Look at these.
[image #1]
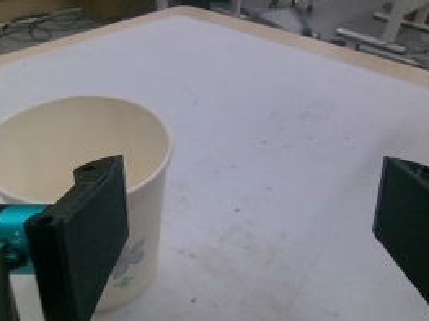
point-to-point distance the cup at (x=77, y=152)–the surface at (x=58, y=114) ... 0.020m
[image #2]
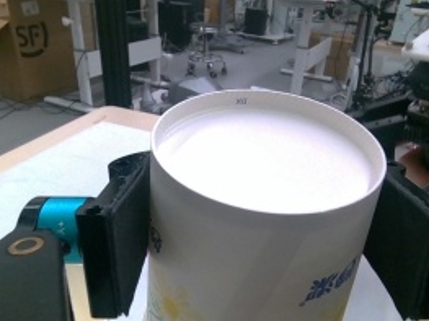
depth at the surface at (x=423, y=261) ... 0.073m
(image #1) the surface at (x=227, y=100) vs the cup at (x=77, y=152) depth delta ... 0.172m
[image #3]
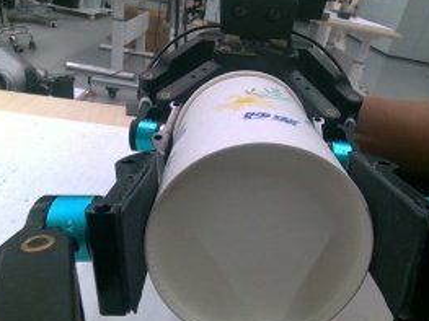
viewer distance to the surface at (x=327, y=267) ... 0.083m
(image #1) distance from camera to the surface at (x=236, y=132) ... 0.300m
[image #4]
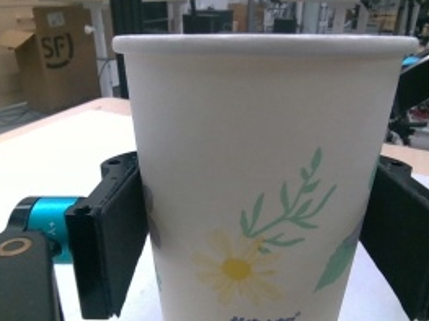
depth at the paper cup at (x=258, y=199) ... 0.067m
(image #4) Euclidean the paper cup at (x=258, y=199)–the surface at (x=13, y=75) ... 2.916m
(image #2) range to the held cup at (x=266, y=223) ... 0.069m
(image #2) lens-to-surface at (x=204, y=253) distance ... 0.076m
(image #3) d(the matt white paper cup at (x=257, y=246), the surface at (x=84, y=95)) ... 2.215m
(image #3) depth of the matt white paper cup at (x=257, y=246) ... 0.082m
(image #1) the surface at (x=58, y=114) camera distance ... 0.163m
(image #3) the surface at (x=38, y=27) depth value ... 3.574m
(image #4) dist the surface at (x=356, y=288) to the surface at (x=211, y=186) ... 0.186m
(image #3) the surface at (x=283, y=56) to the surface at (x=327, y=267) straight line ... 0.149m
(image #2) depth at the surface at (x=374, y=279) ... 0.334m
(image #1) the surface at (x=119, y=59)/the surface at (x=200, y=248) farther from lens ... the surface at (x=119, y=59)
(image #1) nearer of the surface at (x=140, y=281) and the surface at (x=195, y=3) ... the surface at (x=140, y=281)
